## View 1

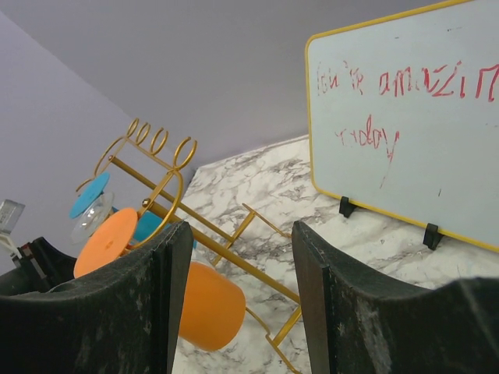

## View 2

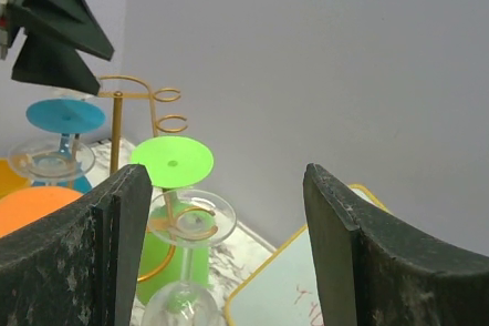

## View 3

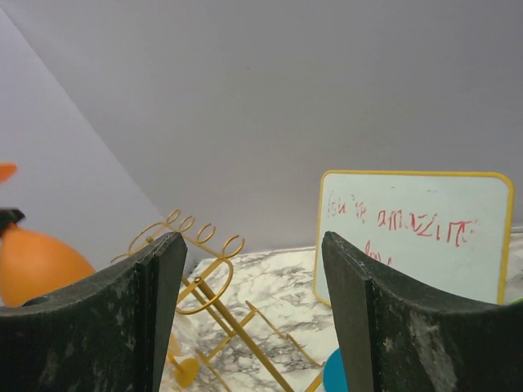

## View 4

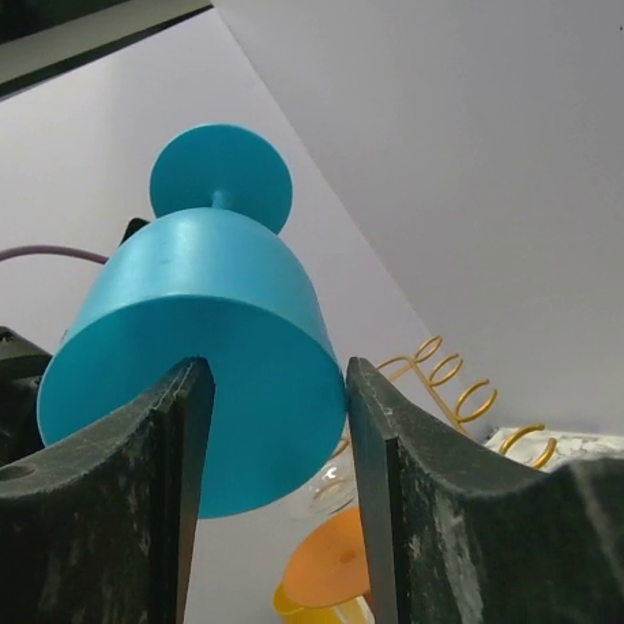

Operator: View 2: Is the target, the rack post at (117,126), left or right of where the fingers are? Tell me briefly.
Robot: Left, no doubt.
